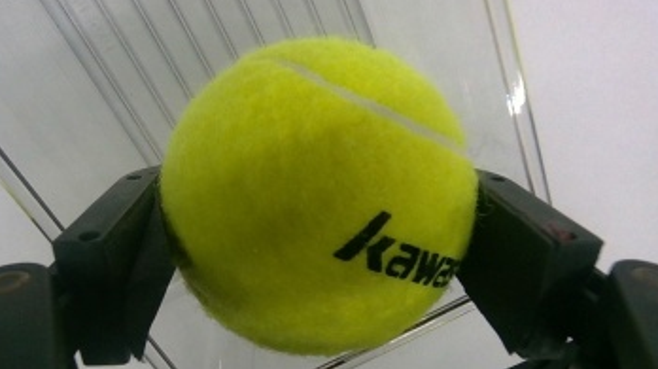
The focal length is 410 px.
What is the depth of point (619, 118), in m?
0.17
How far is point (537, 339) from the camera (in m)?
0.08
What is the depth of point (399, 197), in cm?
6.0
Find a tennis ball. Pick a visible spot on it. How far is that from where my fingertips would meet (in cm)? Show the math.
Where the fingertips would meet: pixel (311, 202), depth ≈ 10.8 cm
Tennis ball: pixel (318, 176), depth ≈ 6.0 cm
Forward = object depth - fingertip depth = 6.0 - 10.8 = -4.8 cm
Right of the fingertips ≈ -0.1 cm
Down from the fingertips ≈ -0.2 cm
Straight-line distance = sqrt(forward^2 + right^2 + down^2) = sqrt((-4.8)^2 + (-0.1)^2 + (-0.2)^2) = 4.8 cm
